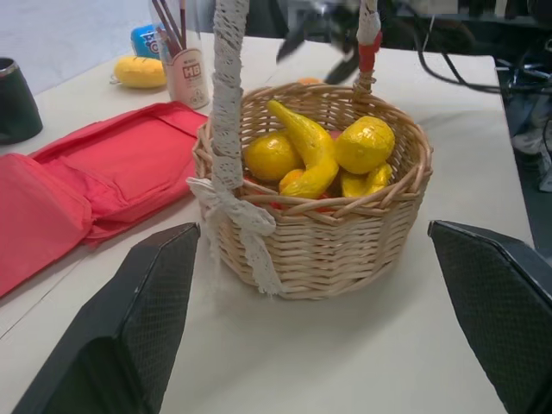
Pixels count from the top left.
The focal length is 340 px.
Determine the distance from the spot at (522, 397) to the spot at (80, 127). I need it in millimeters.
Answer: approx. 609 millimeters
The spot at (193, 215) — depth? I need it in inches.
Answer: approx. 14.3 inches
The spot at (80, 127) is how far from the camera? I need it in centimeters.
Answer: approx. 53.1 centimeters
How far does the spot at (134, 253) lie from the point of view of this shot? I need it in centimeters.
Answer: approx. 7.5 centimeters
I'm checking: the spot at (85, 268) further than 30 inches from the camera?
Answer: no
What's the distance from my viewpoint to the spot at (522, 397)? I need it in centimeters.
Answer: approx. 6.5 centimeters
